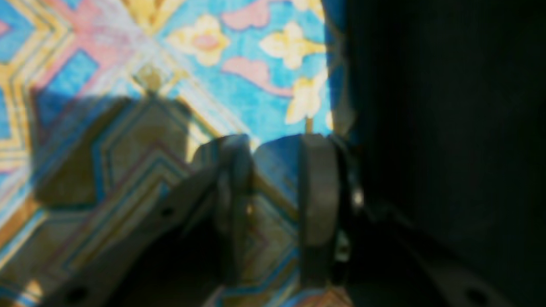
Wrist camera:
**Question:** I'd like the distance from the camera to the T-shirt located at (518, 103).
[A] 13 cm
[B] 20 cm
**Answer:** [A] 13 cm

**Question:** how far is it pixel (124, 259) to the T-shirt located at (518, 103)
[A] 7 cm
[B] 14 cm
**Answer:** [B] 14 cm

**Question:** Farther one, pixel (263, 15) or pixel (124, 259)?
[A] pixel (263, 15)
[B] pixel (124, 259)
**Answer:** [A] pixel (263, 15)

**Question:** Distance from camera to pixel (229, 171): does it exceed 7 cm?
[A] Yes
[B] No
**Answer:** [A] Yes

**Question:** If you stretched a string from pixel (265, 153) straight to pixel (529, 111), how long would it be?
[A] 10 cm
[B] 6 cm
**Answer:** [A] 10 cm

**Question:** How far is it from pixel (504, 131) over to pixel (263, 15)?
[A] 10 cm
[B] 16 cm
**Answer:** [A] 10 cm

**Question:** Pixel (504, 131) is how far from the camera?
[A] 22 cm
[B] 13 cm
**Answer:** [B] 13 cm

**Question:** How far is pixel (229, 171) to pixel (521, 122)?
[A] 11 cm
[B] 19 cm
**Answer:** [A] 11 cm

